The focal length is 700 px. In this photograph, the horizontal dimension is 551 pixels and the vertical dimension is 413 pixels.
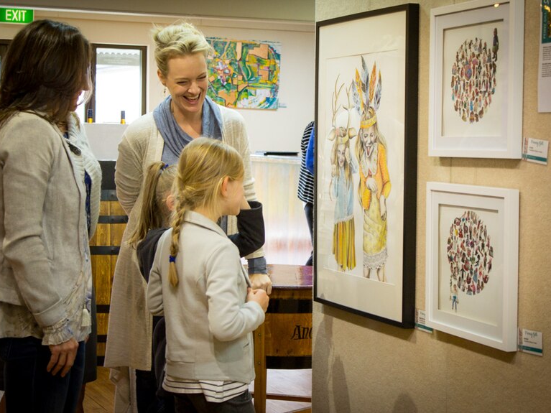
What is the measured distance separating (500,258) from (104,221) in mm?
2777

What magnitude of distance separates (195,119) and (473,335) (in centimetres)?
111

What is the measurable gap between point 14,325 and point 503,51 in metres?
1.42

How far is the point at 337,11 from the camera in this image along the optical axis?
246 cm

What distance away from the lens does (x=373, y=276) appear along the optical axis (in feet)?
7.73

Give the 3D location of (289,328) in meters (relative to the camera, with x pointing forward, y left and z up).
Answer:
(3.08, -0.06, -0.54)

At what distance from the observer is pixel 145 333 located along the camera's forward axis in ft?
7.79

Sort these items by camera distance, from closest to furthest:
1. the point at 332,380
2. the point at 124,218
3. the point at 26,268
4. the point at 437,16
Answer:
the point at 26,268 < the point at 437,16 < the point at 332,380 < the point at 124,218

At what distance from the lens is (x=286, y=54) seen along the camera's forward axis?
890 centimetres

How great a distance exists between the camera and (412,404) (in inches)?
89.5

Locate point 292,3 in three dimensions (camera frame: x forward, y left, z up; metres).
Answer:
(4.76, -0.12, 1.38)

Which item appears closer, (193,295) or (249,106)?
(193,295)

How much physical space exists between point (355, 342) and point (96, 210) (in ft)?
3.42

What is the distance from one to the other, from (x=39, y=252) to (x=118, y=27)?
727 cm

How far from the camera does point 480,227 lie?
6.39ft

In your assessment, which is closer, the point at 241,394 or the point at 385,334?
the point at 241,394

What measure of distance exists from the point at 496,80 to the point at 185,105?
3.15 ft

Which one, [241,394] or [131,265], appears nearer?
[241,394]

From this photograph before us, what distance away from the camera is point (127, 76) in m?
8.60

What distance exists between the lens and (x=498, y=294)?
1.91 meters

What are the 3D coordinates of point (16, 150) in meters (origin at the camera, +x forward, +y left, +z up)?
(1.64, 0.61, 0.13)

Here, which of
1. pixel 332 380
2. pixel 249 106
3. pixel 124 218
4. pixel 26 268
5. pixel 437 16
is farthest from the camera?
pixel 249 106

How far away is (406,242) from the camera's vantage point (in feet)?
7.26
